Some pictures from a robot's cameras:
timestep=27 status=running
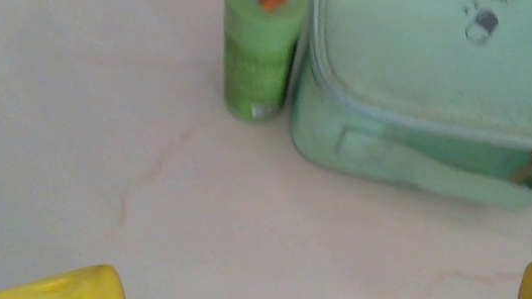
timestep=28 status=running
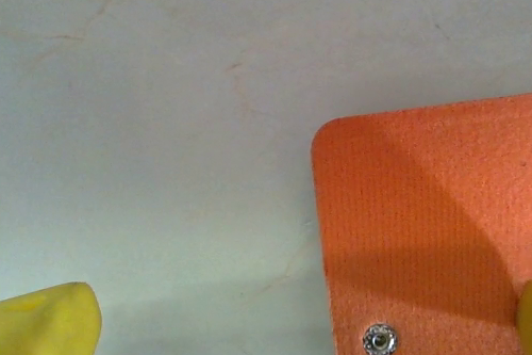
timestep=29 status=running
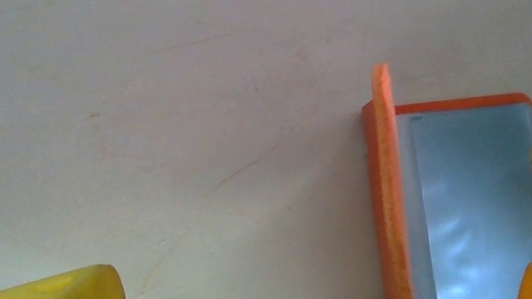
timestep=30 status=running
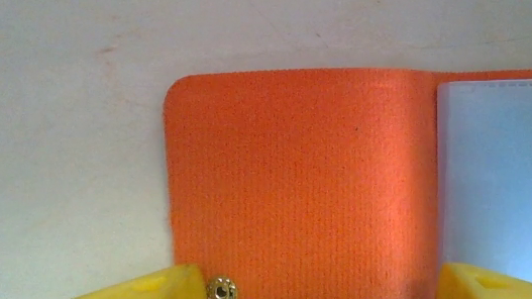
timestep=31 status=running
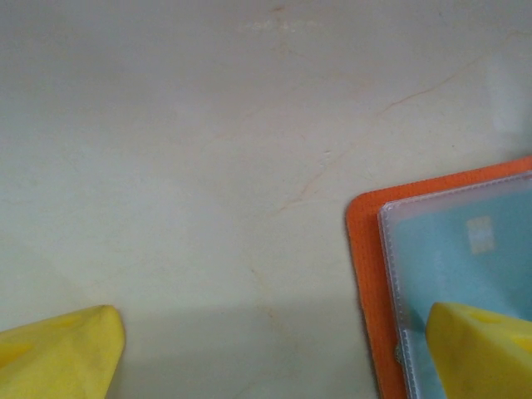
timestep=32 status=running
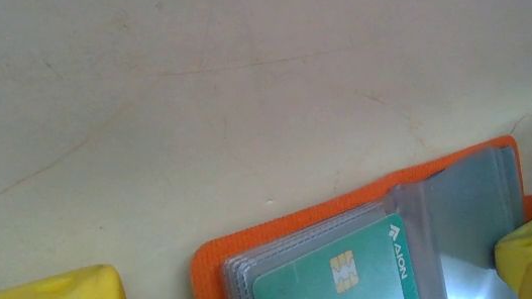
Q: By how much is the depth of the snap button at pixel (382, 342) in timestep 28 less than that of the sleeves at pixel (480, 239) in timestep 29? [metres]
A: 0.040
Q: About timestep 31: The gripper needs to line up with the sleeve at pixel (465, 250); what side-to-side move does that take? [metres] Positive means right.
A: +0.062
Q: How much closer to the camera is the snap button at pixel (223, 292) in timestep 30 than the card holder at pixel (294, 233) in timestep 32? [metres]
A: 0.026
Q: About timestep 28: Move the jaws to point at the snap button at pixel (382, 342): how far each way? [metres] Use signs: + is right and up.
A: [+0.017, -0.009]
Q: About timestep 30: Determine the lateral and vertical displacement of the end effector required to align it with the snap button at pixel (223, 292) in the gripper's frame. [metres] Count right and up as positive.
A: [-0.023, -0.003]
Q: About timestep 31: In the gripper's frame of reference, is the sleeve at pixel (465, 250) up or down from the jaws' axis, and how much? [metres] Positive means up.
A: +0.012
